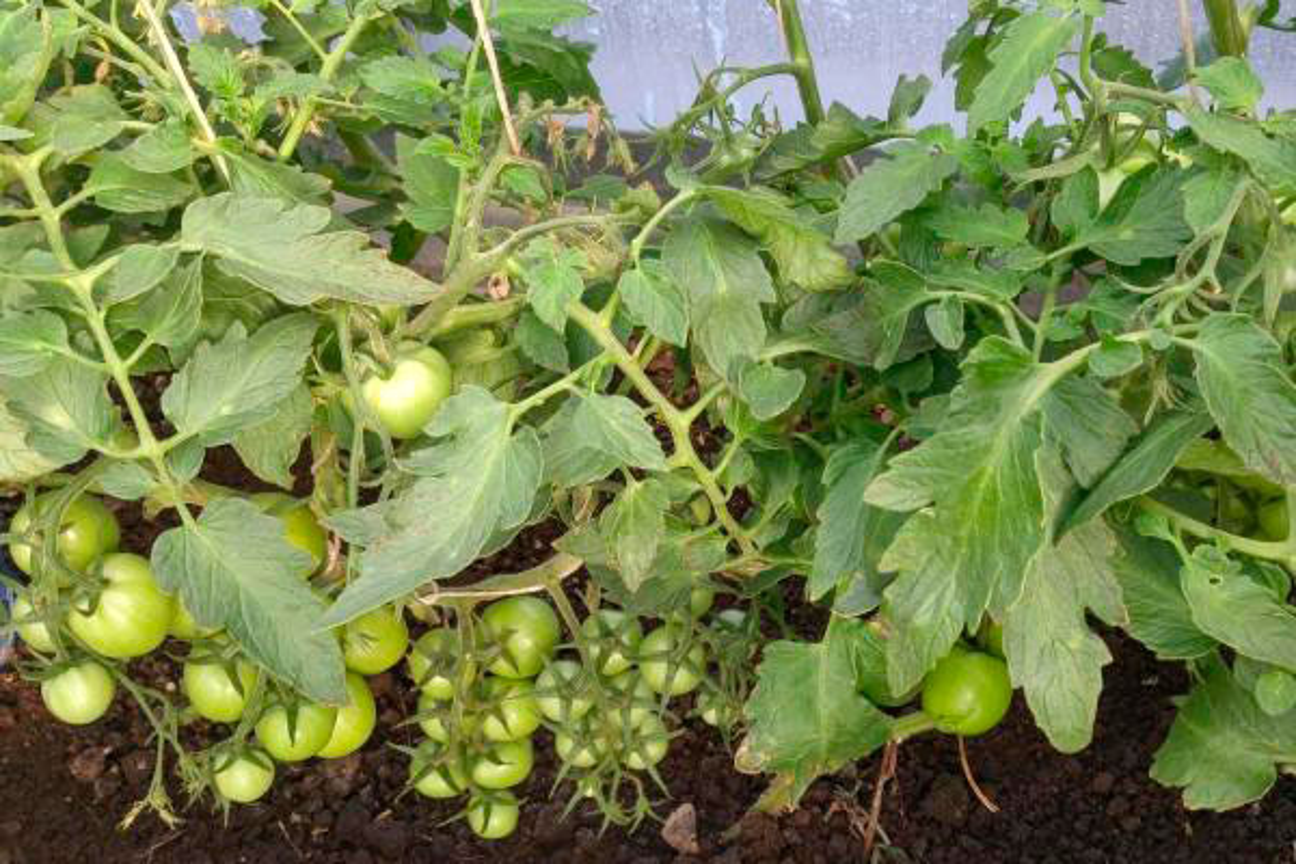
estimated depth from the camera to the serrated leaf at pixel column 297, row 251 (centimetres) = 94.0
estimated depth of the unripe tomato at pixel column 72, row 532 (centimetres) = 110.2
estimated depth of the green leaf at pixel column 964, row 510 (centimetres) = 87.0
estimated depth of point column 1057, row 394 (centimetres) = 90.5
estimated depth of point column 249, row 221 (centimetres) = 94.5
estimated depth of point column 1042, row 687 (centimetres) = 92.5
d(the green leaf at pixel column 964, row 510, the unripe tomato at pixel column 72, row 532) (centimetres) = 48.7
